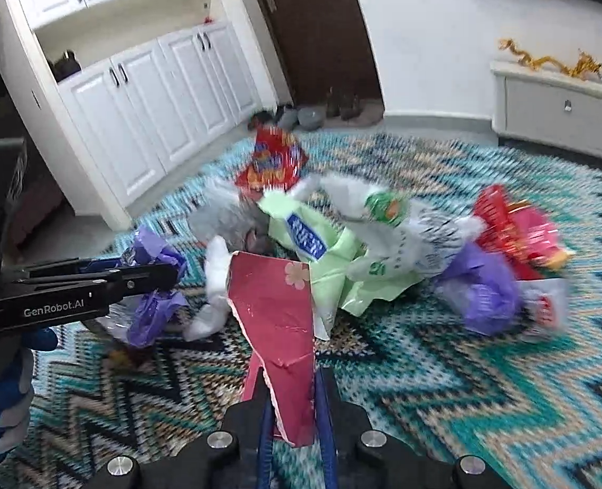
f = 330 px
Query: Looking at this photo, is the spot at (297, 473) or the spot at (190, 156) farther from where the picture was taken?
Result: spot at (190, 156)
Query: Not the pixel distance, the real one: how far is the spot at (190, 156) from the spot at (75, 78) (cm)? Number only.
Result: 93.5
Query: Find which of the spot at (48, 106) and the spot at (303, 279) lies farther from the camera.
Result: spot at (48, 106)
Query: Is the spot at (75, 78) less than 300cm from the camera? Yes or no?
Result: yes
